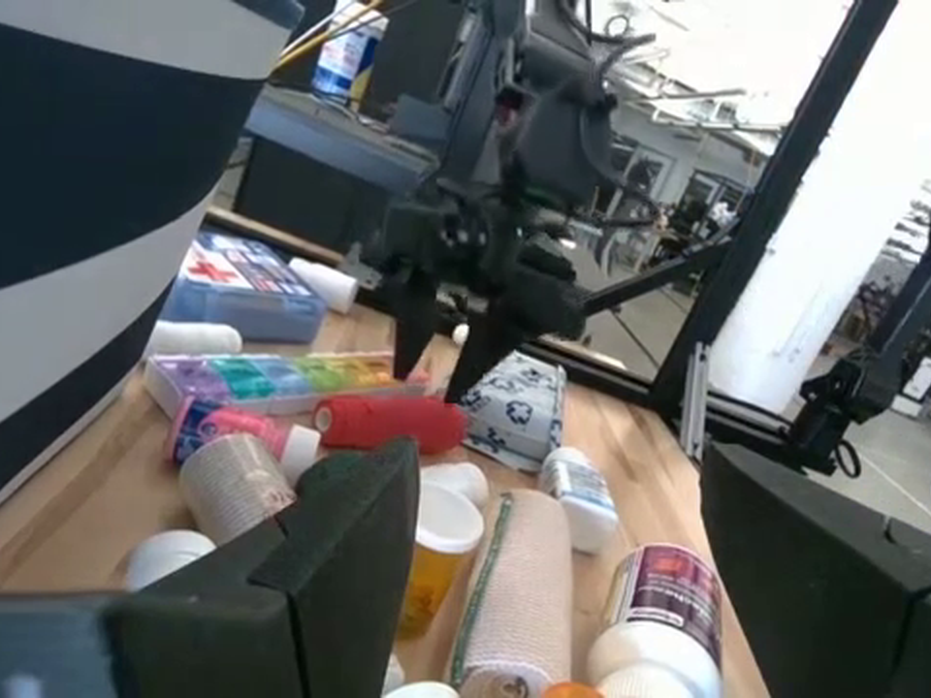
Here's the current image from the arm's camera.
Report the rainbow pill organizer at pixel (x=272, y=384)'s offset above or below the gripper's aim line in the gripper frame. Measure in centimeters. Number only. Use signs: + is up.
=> -10.8
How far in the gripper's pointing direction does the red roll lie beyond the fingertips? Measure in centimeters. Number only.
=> 28.1
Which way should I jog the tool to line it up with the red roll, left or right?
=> left
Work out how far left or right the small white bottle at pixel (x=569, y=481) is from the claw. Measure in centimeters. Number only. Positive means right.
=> 4.1
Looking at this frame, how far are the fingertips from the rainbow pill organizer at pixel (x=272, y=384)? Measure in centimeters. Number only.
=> 35.5
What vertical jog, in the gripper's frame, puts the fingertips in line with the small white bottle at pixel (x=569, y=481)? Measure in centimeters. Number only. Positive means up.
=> -21.2
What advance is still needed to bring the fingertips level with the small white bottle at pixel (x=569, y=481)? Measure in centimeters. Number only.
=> 34.2
